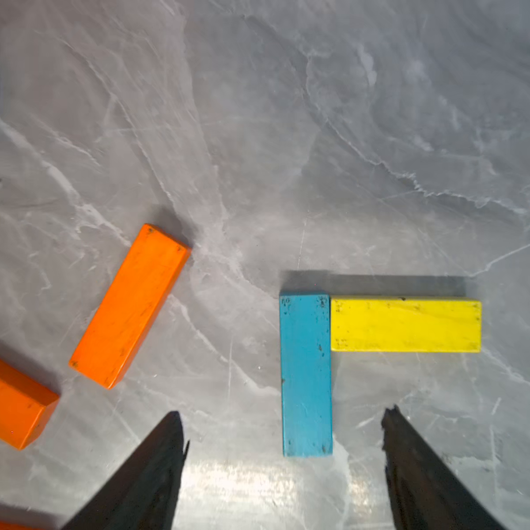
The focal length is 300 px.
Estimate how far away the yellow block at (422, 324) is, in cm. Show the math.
Real size ≈ 9.0 cm
Edge pixels: (330, 323), (480, 325)
Size in the image = √((480 - 330)² + (325 - 323)²) = 150 px
Distance from the camera = focal length · real size / size in the image = 300 · 9.0 / 150 = 18.0 cm
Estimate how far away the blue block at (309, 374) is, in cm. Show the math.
Real size ≈ 2.9 cm
Edge pixels: (281, 375), (330, 374)
Size in the image = √((330 - 281)² + (375 - 374)²) = 49 px
Distance from the camera = focal length · real size / size in the image = 300 · 2.9 / 49 = 17.8 cm
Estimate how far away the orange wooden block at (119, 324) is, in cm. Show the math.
Real size ≈ 8.9 cm
Edge pixels: (91, 378), (168, 236)
Size in the image = √((168 - 91)² + (378 - 236)²) = 162 px
Distance from the camera = focal length · real size / size in the image = 300 · 8.9 / 162 = 16.5 cm
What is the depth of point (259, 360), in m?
0.189
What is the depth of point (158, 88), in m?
0.186
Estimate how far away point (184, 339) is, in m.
0.188
